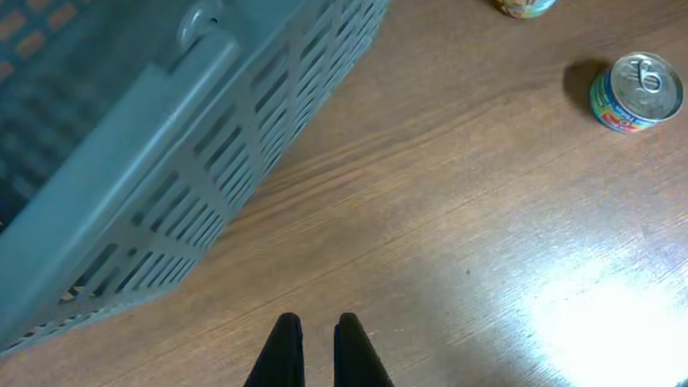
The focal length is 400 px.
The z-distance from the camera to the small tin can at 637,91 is 16 inches.
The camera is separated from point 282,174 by 15 inches.
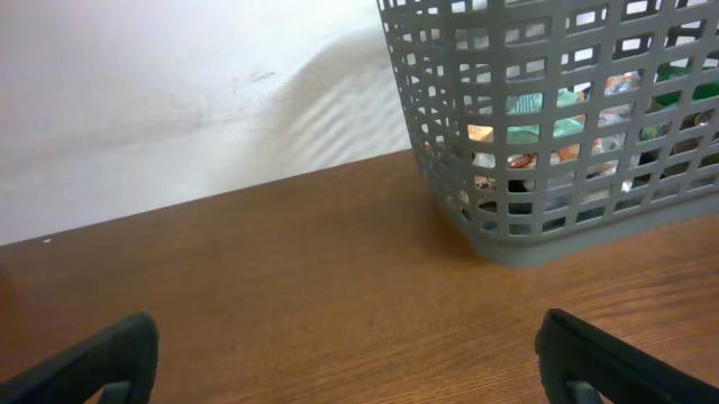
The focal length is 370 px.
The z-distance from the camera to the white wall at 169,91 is 21 inches.
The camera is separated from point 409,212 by 18 inches.
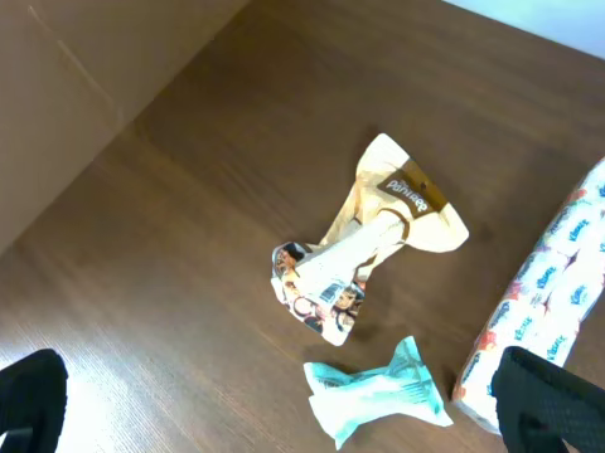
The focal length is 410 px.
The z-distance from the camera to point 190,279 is 19 inches.
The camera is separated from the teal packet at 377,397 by 14 inches.
